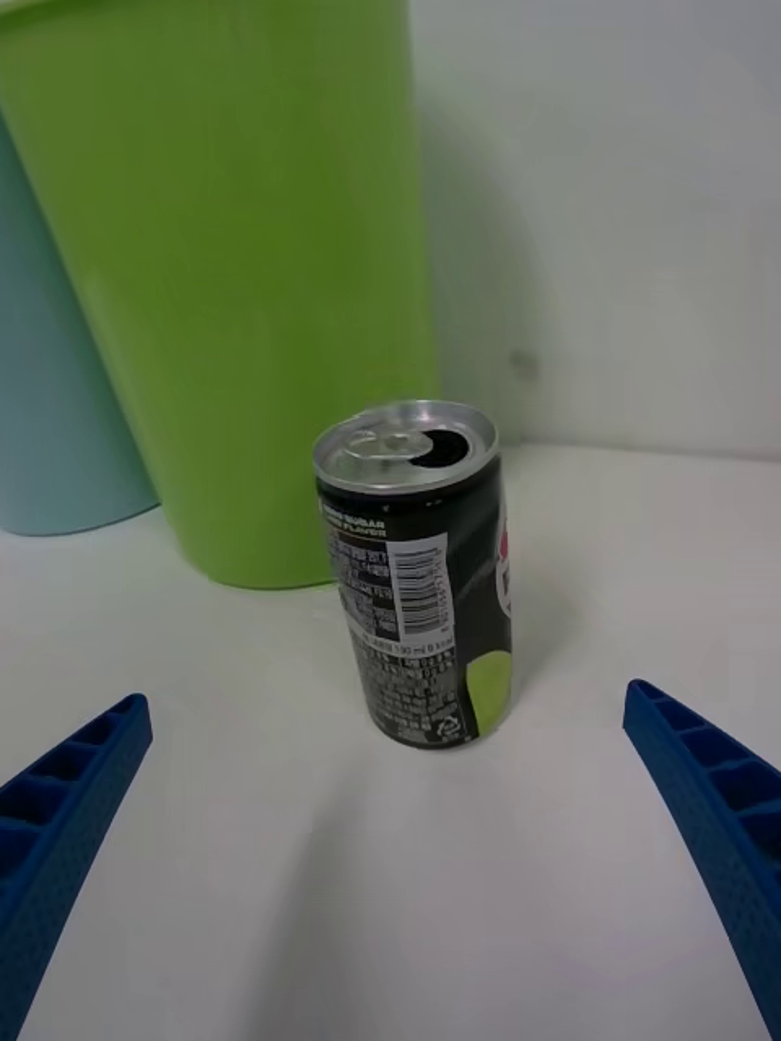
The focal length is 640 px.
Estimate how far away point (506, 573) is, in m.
0.196
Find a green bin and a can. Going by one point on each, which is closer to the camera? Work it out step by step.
Green bin: pixel (244, 236), depth ≈ 21.6 cm
Can: pixel (415, 522), depth ≈ 16.0 cm
Compare the depths: 16.0 < 21.6
Closer to the camera: can
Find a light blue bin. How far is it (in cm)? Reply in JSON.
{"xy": [64, 446], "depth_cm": 34.4}
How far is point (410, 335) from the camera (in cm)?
26.9
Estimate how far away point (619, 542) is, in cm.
29.3
